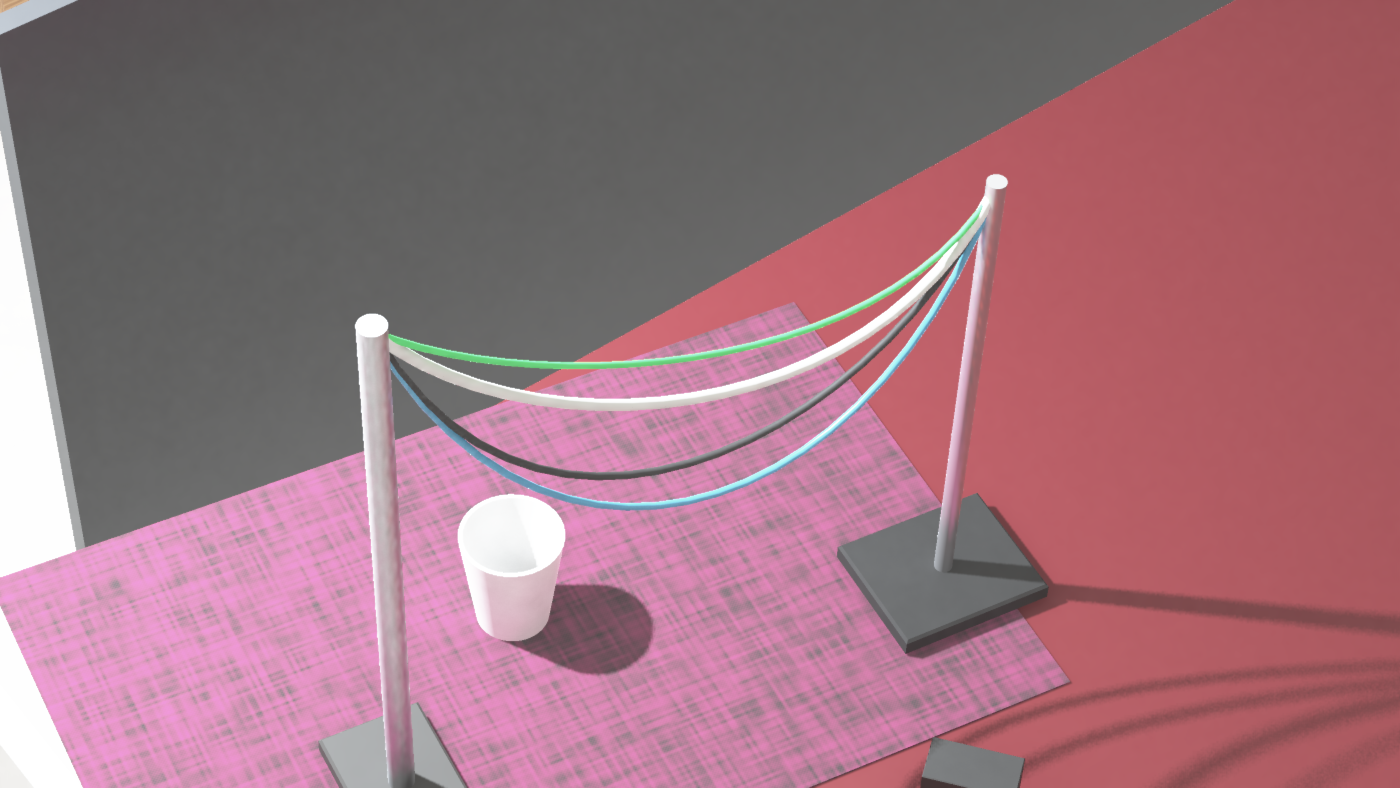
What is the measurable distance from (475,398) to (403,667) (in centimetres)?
88.9

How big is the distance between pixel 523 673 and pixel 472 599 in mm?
64

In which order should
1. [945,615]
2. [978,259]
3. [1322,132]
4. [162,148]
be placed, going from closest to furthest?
[978,259]
[945,615]
[162,148]
[1322,132]

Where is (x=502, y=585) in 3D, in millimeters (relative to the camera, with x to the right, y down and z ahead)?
(-134, 130, 2121)

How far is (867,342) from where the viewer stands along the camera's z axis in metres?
2.390

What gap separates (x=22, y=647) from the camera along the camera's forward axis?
2164 mm

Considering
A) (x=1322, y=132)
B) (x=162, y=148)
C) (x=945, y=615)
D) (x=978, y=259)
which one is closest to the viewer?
(x=978, y=259)

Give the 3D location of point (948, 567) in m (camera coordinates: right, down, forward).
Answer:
(0.177, 0.123, 2.214)

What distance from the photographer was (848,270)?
244.2cm

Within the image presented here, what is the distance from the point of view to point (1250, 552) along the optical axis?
2.260 meters

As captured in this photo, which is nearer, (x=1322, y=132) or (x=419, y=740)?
(x=419, y=740)

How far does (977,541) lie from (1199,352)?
0.915 feet

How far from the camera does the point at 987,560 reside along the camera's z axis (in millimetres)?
2225

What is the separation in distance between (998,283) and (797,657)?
409mm

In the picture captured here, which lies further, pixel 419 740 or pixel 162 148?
pixel 162 148

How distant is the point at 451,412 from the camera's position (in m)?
2.842

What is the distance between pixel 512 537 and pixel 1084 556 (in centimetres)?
41.6

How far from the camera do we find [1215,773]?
212.6 centimetres

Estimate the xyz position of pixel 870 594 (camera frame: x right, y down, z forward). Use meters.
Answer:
(0.121, 0.142, 2.205)

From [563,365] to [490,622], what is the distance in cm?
36.0

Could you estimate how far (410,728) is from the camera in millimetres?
2032

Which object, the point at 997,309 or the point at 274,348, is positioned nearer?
the point at 997,309

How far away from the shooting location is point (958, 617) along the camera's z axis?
2189 mm
